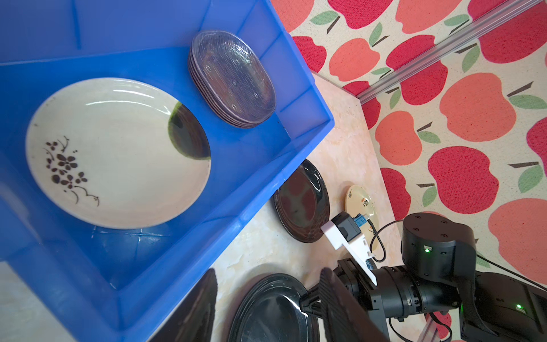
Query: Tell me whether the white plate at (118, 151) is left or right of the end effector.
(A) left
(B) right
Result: A
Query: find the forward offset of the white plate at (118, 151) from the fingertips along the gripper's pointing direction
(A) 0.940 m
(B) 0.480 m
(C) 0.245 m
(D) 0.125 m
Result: D
